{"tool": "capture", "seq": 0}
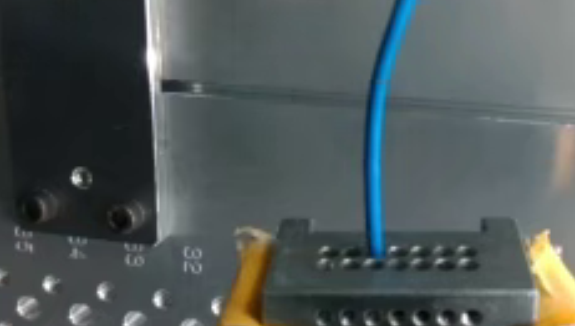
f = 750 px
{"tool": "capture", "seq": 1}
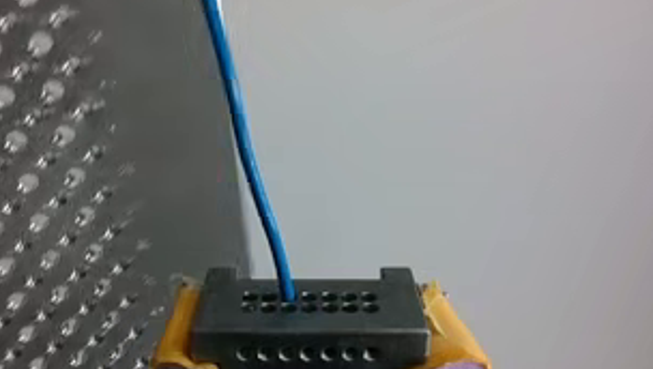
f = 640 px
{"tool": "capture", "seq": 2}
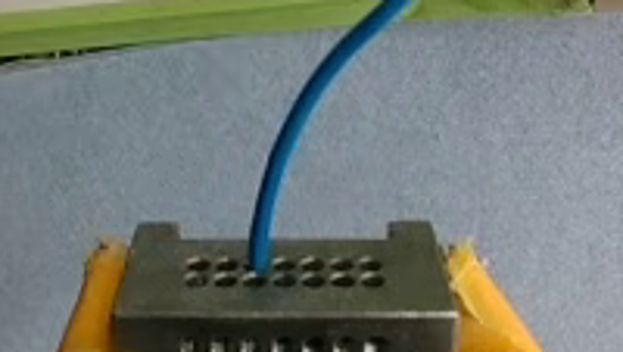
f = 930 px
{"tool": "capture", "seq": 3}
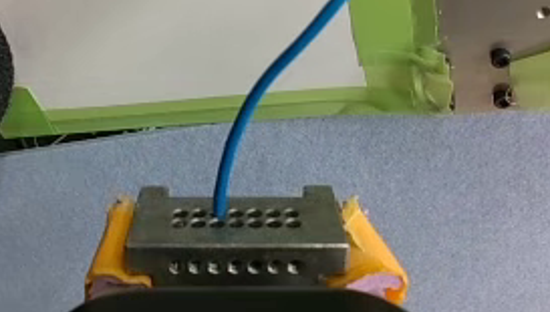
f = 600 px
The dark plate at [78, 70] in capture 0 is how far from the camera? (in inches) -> 9.3 inches
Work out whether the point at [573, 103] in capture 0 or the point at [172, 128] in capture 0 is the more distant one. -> the point at [172, 128] in capture 0
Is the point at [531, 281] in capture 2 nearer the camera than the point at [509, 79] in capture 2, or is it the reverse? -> the point at [509, 79] in capture 2
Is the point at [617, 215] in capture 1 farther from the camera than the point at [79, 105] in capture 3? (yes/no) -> yes
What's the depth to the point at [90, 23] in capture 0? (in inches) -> 9.0 inches
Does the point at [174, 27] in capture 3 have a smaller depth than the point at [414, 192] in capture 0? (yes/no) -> no
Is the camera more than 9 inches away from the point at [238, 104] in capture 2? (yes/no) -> yes
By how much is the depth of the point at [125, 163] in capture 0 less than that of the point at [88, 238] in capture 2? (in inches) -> 9.7 inches
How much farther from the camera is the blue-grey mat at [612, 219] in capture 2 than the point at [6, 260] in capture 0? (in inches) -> 7.5 inches
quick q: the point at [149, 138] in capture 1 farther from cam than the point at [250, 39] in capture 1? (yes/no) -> no
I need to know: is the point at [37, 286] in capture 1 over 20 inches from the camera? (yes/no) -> no
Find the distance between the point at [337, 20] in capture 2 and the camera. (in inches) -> 15.4 inches
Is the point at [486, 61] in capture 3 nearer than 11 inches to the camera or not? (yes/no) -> no
